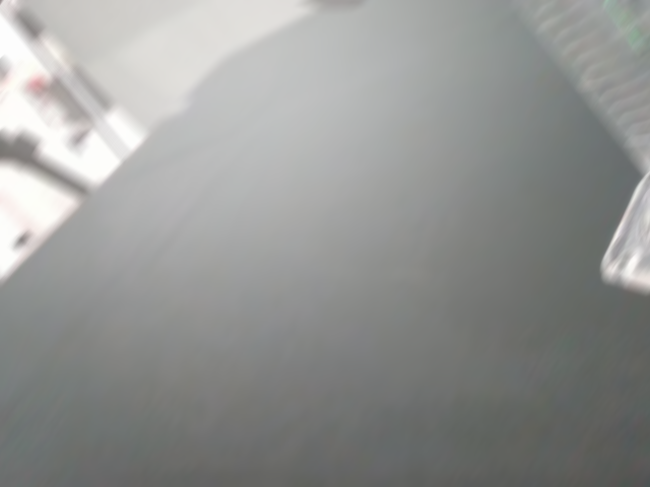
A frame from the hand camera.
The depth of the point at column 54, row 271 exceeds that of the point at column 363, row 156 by 150 mm.
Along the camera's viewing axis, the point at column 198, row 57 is 1953 mm out.
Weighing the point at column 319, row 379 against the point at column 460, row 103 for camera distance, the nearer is the point at column 319, row 379.
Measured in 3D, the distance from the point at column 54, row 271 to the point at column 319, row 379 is 378 mm.
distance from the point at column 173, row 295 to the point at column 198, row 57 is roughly 1723 mm
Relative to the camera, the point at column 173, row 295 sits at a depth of 375 mm.
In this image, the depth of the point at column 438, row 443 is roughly 190 mm.
